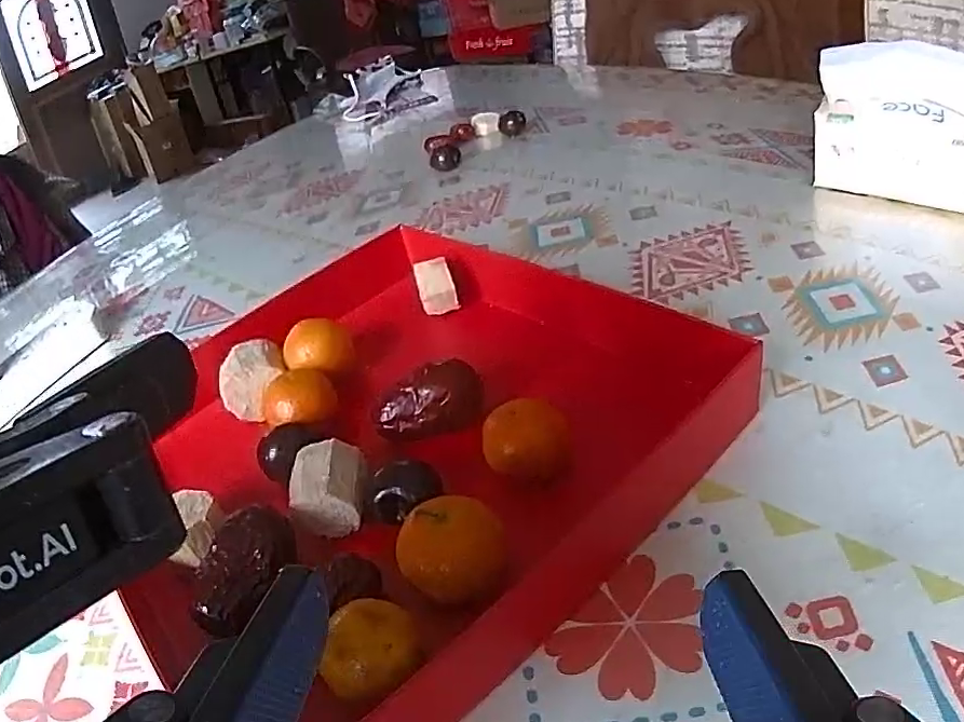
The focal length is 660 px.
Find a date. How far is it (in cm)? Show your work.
Position in the image: (429, 397)
Edge pixels: (377, 411), (483, 388)
Size in pixels = √((483 − 377)² + (411 − 388)²) = 108 px
Real size ≈ 4.5 cm
Distance = focal length × real size ÷ size in pixels = 660 × 4.5 ÷ 108 = 27.5 cm
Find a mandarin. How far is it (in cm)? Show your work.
Position in the image: (450, 548)
Edge pixels: (415, 589), (492, 511)
Size in pixels = √((492 − 415)² + (589 − 511)²) = 110 px
Real size ≈ 3.5 cm
Distance = focal length × real size ÷ size in pixels = 660 × 3.5 ÷ 110 = 21.0 cm
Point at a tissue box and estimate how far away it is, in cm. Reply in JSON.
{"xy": [910, 134], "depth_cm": 34.5}
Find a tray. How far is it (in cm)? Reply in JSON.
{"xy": [629, 372], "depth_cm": 29.0}
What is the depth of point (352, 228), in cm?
48.8
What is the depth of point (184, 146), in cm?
378.9
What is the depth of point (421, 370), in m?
0.276
